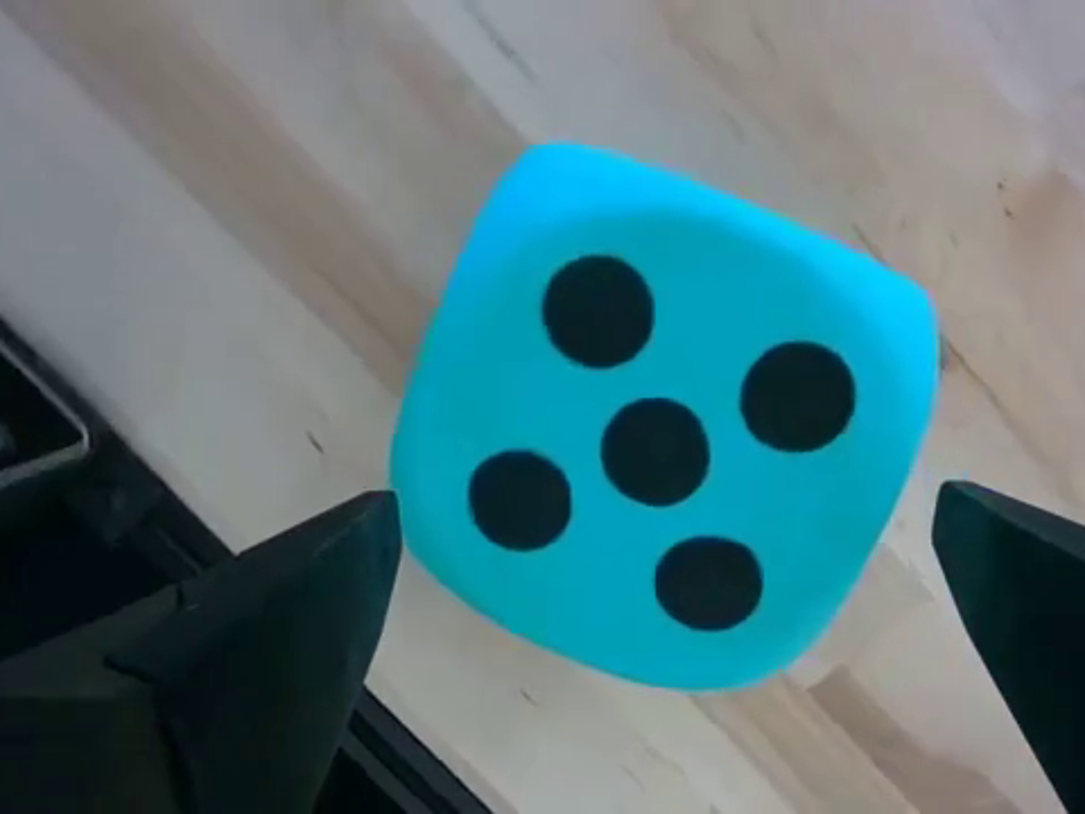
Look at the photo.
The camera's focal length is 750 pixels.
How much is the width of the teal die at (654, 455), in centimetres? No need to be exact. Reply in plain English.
The teal die at (654, 455) is approximately 8 cm in width.
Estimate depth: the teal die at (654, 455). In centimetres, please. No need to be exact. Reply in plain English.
The distance from the camera to the teal die at (654, 455) comes out to 12 cm.
